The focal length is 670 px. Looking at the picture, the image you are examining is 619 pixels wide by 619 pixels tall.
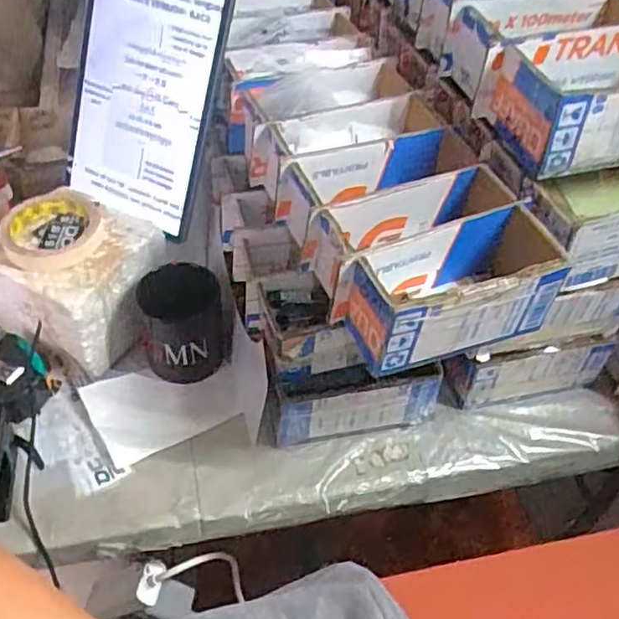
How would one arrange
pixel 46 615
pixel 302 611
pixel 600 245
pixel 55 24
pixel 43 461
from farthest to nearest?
pixel 55 24 → pixel 43 461 → pixel 600 245 → pixel 302 611 → pixel 46 615

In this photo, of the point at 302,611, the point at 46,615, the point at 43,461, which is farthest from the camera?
the point at 43,461

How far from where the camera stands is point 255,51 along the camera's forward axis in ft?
2.241

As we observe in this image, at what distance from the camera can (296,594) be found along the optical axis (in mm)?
422

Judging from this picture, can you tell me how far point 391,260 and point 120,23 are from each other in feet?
1.286

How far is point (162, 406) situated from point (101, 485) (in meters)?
0.095

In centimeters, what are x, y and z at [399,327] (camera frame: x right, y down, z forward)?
(6.1, 1.3, 45.5)

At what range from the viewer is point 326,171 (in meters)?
0.571

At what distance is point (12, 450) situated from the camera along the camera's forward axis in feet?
2.047

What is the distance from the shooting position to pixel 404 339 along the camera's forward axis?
0.469m

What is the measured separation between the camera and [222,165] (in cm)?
69.2

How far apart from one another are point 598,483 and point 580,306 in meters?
0.284

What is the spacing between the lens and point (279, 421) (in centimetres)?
61.4

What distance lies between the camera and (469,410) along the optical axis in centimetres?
67.7

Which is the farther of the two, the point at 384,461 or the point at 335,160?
the point at 384,461

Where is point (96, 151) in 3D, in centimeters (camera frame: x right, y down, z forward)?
(-22.5, -16.7, 70.5)

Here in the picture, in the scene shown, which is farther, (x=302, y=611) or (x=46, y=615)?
(x=302, y=611)

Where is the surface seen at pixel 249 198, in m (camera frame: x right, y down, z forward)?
(-0.058, -0.108, 0.648)

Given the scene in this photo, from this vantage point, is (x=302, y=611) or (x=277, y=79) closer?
(x=302, y=611)

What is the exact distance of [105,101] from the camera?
2.245 feet

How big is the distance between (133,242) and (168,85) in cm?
15.7

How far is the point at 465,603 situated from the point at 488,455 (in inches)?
9.13

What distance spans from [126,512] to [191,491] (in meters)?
0.058
